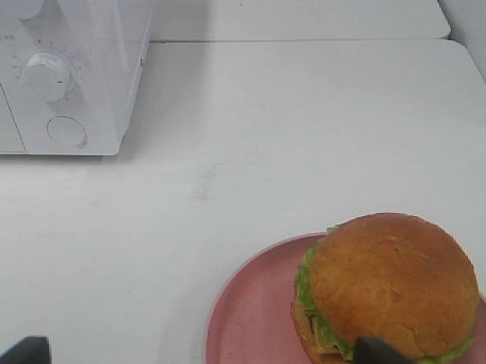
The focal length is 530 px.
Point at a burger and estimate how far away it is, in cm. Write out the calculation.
Pixel: (389, 293)
Endpoints: (293, 309), (477, 282)
Span in pixels = sqrt((477 - 293)**2 + (309 - 282)**2) = 186 px
Real span ~ 11.4 cm
Distance = focal length * real span / span in pixels = 530 * 11.4 / 186 = 32.5 cm
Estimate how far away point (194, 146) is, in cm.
55.7
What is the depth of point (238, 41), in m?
0.697
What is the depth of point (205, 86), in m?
0.631
